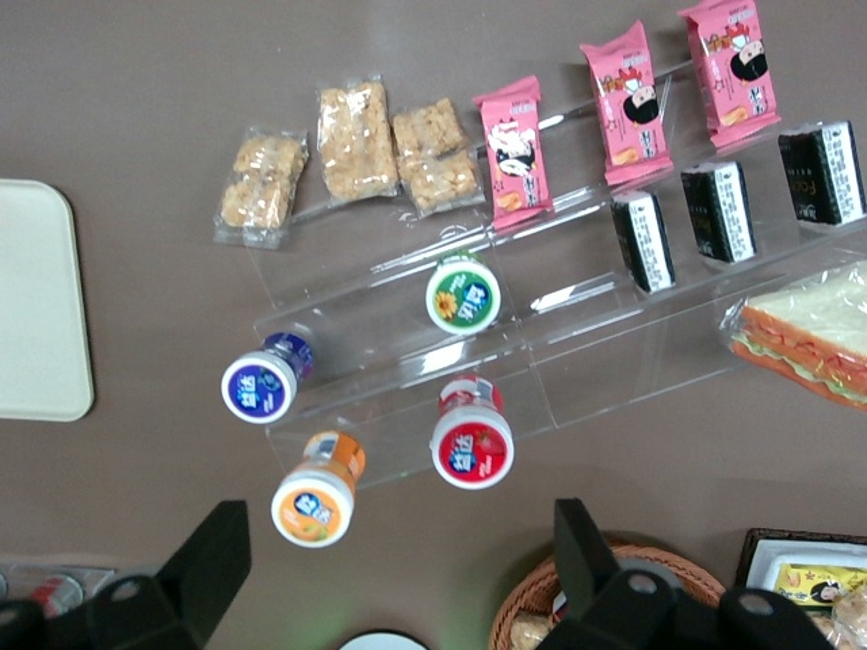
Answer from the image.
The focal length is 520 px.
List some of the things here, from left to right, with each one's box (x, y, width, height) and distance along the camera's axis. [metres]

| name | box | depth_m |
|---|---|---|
| white tray | [0, 179, 93, 242] | 0.584 |
| blue labeled bottle | [221, 333, 92, 91] | 0.405 |
| clear plastic stepped rack | [251, 64, 616, 422] | 0.562 |
| orange labeled bottle | [271, 431, 95, 117] | 0.359 |
| pink snack package | [473, 76, 80, 154] | 0.450 |
| brown wicker basket | [489, 540, 236, 110] | 0.600 |
| pink snack package | [580, 22, 93, 162] | 0.443 |
| pink snack package | [679, 0, 101, 148] | 0.432 |
| wrapped sandwich | [722, 261, 145, 149] | 0.340 |
| yellow snack package | [774, 563, 93, 46] | 0.598 |

